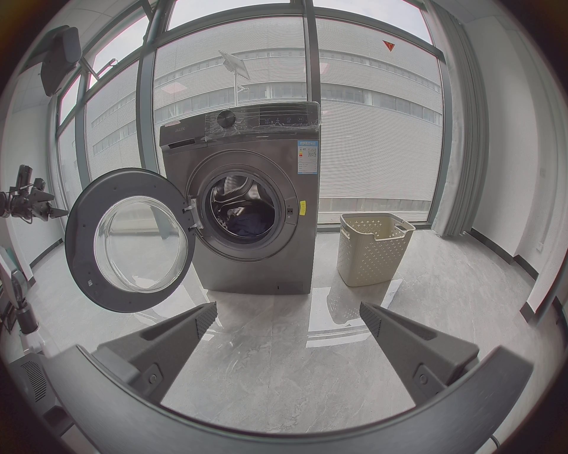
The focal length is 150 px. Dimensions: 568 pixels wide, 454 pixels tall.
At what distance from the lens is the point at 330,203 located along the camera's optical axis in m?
1.355

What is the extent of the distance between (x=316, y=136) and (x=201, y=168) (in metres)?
0.410

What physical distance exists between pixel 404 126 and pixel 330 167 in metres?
0.827

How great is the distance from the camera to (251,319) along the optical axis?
636 mm

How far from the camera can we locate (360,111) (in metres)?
0.974

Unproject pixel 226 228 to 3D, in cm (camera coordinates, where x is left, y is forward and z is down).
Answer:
(26.6, 67.1, 0.9)

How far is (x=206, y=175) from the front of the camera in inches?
19.93

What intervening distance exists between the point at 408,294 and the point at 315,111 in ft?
3.281

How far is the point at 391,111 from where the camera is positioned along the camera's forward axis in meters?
0.952

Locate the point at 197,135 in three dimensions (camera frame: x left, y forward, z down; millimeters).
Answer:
(296, 431, -308)

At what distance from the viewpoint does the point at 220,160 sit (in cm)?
48.2

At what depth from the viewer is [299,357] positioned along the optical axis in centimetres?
47.5

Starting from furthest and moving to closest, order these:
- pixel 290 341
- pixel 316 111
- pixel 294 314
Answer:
pixel 294 314 → pixel 290 341 → pixel 316 111

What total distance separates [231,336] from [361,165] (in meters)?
1.486

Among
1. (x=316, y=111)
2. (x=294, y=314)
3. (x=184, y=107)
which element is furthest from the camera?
(x=184, y=107)

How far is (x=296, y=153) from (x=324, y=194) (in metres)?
0.901

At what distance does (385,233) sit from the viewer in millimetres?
888

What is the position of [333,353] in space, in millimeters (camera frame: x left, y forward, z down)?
(-190, 478, 498)

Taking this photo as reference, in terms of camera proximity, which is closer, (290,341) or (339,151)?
(290,341)

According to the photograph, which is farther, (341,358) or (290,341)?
(290,341)

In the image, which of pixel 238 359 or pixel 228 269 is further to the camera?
pixel 228 269

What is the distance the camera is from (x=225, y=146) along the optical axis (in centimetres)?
45.6

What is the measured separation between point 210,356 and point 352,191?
149.9cm
